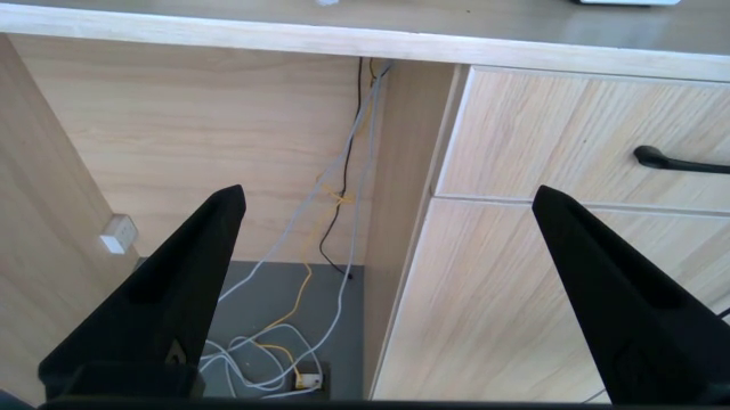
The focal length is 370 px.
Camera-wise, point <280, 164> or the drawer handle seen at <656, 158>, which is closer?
The drawer handle seen at <656, 158>
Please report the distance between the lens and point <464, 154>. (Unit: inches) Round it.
13 inches
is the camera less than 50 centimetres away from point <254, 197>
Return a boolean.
False
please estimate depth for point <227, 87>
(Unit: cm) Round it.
78 centimetres
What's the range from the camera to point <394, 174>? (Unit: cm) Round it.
59 centimetres
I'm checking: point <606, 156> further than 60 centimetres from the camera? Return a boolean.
False
